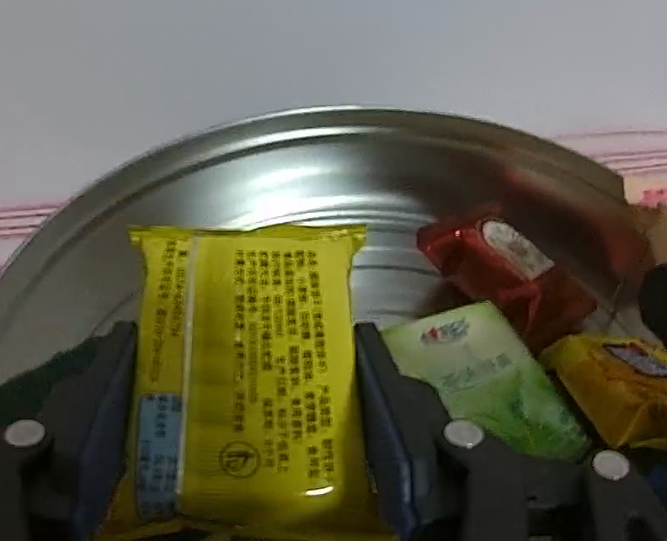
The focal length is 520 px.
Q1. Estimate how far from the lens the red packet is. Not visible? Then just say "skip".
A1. 7.9 in

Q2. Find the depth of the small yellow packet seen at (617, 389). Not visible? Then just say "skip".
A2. 6.2 in

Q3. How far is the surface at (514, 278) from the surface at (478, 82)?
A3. 6.8 in

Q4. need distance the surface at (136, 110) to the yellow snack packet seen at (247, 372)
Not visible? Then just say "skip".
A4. 8.5 in

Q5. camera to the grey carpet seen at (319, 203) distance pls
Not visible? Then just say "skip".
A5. skip

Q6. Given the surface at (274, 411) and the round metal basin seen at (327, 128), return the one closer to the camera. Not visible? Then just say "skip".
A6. The surface at (274, 411)

